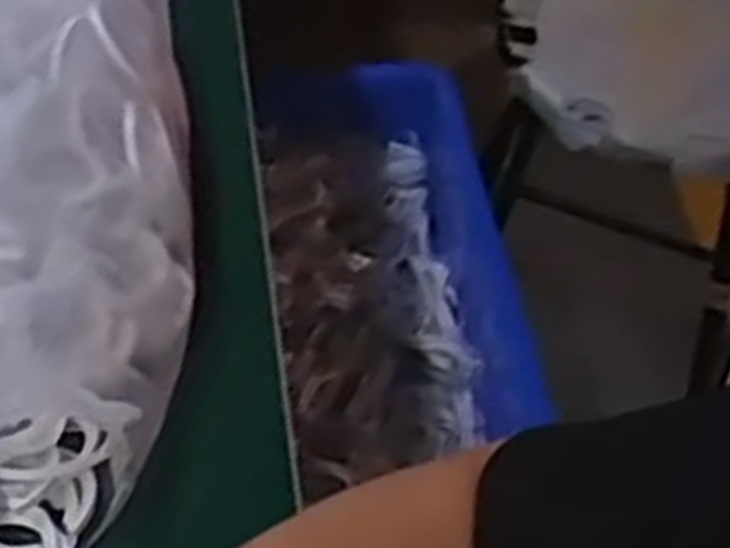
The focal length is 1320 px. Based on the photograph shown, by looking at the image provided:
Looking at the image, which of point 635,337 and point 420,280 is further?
point 635,337

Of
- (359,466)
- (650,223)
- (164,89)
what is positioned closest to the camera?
(164,89)

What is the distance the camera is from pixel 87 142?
0.548 m

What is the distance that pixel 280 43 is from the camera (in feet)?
4.886

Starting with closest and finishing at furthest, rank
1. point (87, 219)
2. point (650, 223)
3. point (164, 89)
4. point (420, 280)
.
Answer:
1. point (87, 219)
2. point (164, 89)
3. point (420, 280)
4. point (650, 223)

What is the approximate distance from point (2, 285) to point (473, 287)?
0.529 m

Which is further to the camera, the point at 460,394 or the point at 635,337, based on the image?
the point at 635,337

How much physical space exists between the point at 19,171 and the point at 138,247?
0.058 m

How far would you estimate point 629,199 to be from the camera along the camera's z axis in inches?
52.90

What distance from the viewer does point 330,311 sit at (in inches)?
38.10

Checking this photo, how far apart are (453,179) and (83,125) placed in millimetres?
534

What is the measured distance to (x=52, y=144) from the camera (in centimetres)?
54.6

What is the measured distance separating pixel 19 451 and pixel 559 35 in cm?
69.4

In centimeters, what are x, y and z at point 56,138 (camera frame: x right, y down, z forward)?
(-12.9, -5.6, 54.7)

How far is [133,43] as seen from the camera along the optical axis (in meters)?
0.596

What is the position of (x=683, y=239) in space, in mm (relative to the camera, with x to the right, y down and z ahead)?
(323, -34, 1367)

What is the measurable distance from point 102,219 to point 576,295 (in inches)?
49.41

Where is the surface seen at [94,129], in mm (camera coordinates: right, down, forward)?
(-113, -60, 550)

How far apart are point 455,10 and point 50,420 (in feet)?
3.585

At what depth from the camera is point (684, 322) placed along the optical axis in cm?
153.5

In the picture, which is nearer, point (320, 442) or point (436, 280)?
point (320, 442)

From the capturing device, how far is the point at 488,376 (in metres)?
0.941

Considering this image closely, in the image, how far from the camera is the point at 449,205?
1041 millimetres
